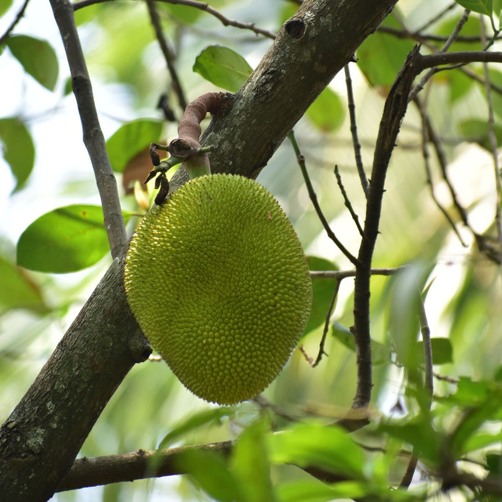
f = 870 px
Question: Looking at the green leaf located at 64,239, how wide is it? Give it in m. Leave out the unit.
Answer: 0.087

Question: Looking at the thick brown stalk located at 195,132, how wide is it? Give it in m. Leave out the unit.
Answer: 0.025

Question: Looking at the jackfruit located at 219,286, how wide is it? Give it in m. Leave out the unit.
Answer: 0.237

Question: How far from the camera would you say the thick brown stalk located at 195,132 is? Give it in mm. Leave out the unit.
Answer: 976

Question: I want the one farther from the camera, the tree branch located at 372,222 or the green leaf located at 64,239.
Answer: green leaf

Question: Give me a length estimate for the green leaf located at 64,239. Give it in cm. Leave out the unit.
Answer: 16.6

